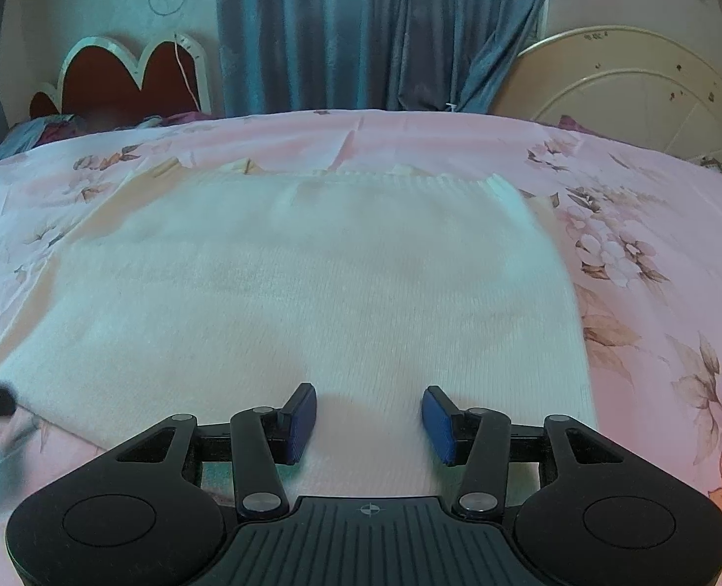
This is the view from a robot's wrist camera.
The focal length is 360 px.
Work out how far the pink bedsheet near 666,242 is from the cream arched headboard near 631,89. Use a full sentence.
Measured point to point, the pink bedsheet near 666,242 and the cream arched headboard near 631,89 are 60.3 in apart.
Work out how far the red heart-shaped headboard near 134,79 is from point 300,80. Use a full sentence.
Measured point to point, the red heart-shaped headboard near 134,79 and point 300,80 are 35.3 in apart.
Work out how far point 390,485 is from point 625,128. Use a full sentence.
Measured point to point, point 390,485 and point 625,128 are 73.0 in apart.
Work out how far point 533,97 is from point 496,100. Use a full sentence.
Measured point to point, point 533,97 and point 496,100 are 6.7 in apart.
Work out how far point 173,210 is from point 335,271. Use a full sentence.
Measured point to point, point 173,210 and point 335,271 are 6.7 in apart.
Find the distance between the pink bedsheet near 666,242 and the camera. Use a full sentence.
The distance between the camera and the pink bedsheet near 666,242 comes out to 10.2 in.
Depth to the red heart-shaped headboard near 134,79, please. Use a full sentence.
The distance between the camera and the red heart-shaped headboard near 134,79 comes out to 52.9 in.
